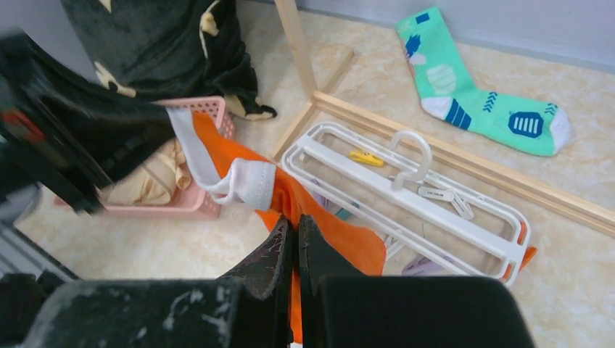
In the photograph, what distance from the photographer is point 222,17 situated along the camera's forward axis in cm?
53.9

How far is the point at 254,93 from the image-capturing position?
607mm

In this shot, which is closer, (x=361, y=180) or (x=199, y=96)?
(x=361, y=180)

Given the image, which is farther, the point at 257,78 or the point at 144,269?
the point at 257,78

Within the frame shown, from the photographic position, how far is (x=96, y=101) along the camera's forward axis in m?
0.194

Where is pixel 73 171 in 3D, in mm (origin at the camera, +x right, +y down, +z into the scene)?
(-143, -3, 190)

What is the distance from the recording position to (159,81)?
21.79 inches

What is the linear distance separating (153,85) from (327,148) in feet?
1.092

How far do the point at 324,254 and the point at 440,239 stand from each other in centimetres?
41.8

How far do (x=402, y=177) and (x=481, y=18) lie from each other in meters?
0.374

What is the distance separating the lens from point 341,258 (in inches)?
3.57

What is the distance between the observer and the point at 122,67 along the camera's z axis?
54.1 cm

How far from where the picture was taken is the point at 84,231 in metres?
0.595

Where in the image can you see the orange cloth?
(341, 232)

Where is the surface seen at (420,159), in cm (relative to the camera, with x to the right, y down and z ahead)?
(18.5, -2.7, 51.4)

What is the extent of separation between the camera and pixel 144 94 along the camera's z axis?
576mm

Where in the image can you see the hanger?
(416, 191)

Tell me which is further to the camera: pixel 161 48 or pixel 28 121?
pixel 161 48

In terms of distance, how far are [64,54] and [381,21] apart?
654 millimetres
